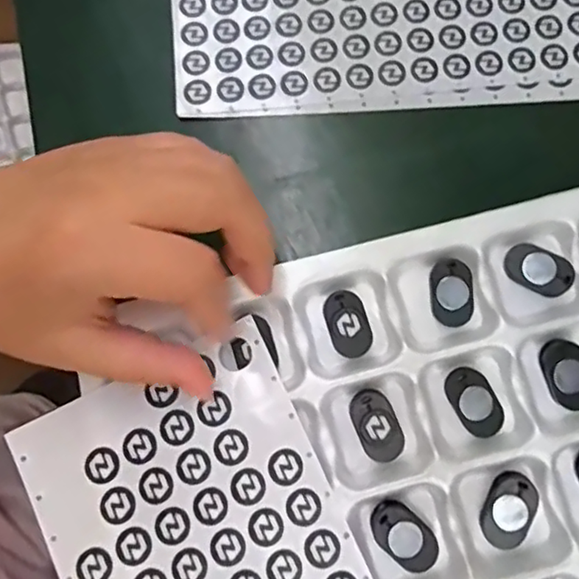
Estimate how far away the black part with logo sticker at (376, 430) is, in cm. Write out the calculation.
Opposite edges: (361, 390), (392, 461)
Physical span ≈ 3.2 cm
Span in pixels = sqrt((392 - 361)^2 + (461 - 390)^2) = 77 px
Focal length ≈ 580 px
Depth = focal length * physical span / span in pixels = 580 * 3.2 / 77 = 24.1 cm
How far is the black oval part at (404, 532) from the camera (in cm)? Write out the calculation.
Opposite edges: (374, 508), (433, 565)
Physical span ≈ 3.3 cm
Span in pixels = sqrt((433 - 374)^2 + (565 - 508)^2) = 82 px
Depth = focal length * physical span / span in pixels = 580 * 3.3 / 82 = 23.3 cm
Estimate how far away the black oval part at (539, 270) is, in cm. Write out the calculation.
Opposite edges: (505, 255), (572, 285)
Physical span ≈ 3.2 cm
Span in pixels = sqrt((572 - 505)^2 + (285 - 255)^2) = 73 px
Depth = focal length * physical span / span in pixels = 580 * 3.2 / 73 = 25.4 cm
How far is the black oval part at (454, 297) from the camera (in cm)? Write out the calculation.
Opposite edges: (449, 258), (453, 327)
Physical span ≈ 3.0 cm
Span in pixels = sqrt((453 - 449)^2 + (327 - 258)^2) = 69 px
Depth = focal length * physical span / span in pixels = 580 * 3.0 / 69 = 25.2 cm
